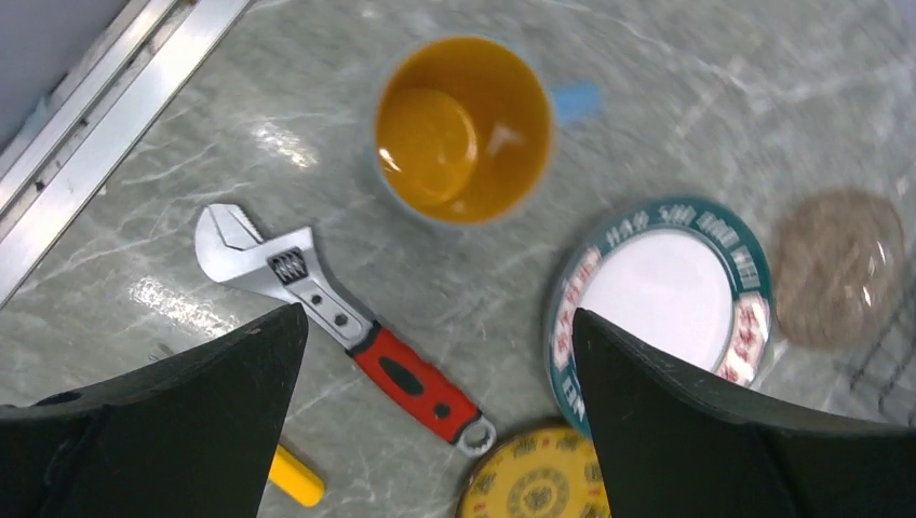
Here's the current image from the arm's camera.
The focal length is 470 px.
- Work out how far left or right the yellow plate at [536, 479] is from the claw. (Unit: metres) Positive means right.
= 0.070
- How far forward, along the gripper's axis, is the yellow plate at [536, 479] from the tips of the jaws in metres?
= 0.020
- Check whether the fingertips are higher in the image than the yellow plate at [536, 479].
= yes
